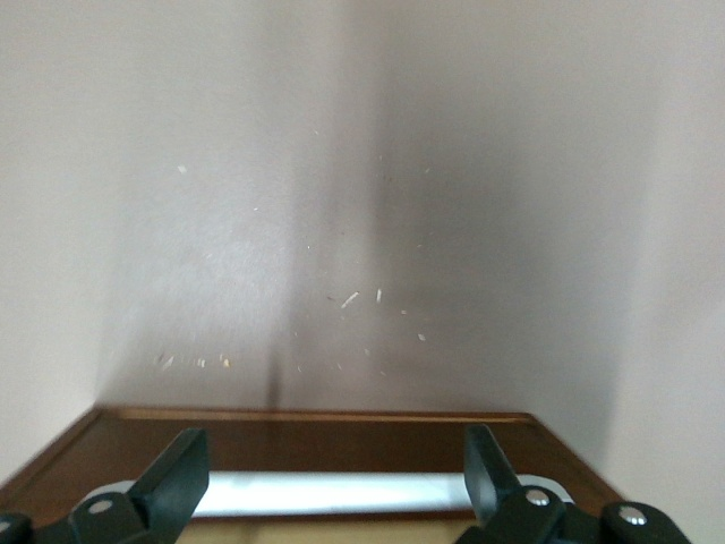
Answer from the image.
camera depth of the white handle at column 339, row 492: 0.197 m.
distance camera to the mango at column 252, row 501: Not in frame.
